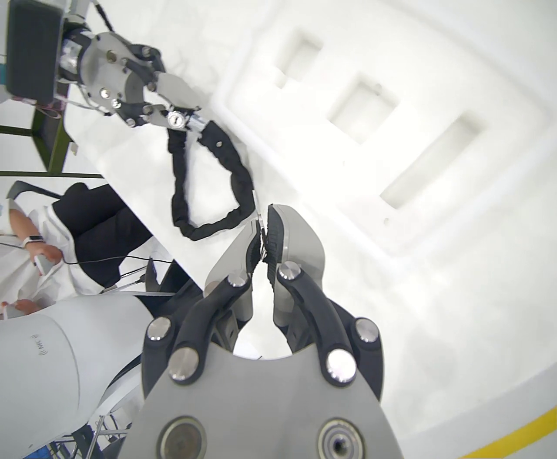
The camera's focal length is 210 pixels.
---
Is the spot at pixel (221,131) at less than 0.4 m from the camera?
Yes
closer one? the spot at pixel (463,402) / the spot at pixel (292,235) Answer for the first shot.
The spot at pixel (292,235)
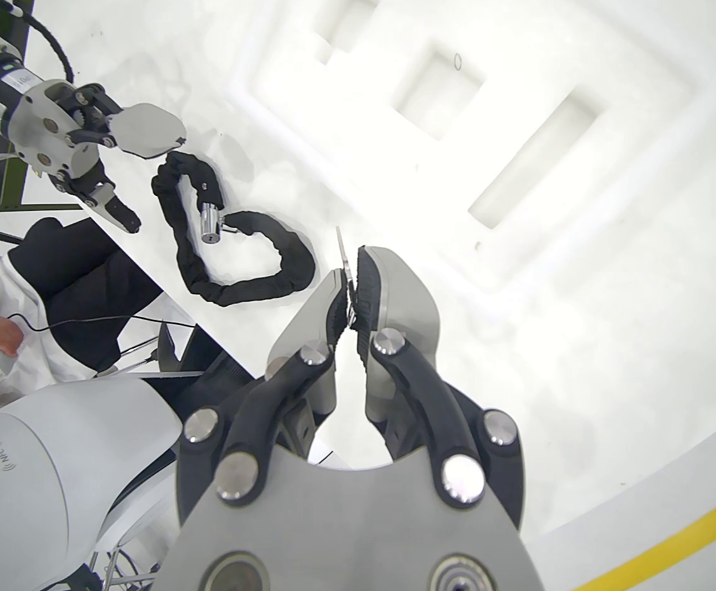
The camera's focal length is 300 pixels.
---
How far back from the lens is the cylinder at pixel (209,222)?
0.309 m
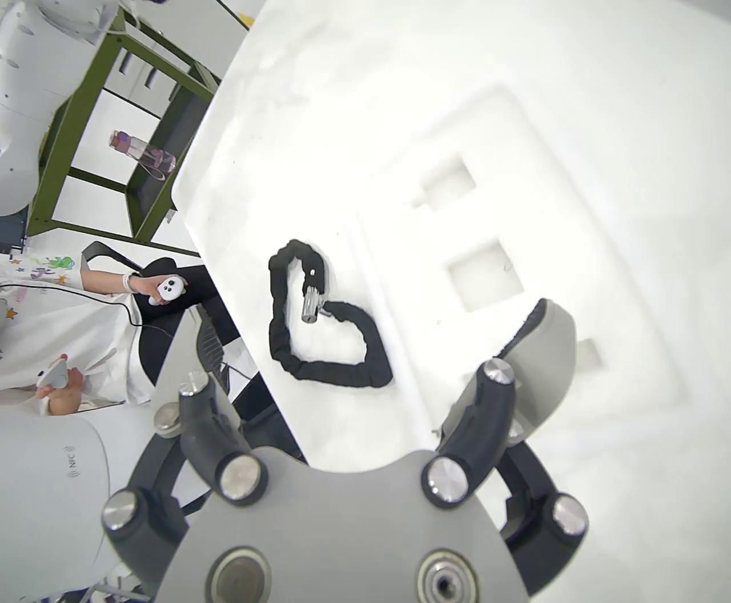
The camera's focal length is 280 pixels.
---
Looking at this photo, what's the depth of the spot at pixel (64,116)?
0.706 m
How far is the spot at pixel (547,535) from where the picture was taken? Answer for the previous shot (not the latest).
0.305 m
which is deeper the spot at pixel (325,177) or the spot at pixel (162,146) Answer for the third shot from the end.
The spot at pixel (162,146)
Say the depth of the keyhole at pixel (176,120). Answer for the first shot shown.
0.227 m
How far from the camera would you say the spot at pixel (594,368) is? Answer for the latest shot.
0.182 m
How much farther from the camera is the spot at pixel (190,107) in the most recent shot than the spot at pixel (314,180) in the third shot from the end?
0.802 m
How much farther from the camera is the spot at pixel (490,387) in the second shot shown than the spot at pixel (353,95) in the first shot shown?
0.077 m
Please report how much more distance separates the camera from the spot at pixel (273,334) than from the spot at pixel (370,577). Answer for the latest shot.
0.336 m
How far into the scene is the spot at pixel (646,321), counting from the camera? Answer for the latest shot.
0.168 m
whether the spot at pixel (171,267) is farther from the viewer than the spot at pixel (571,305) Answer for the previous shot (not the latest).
Yes
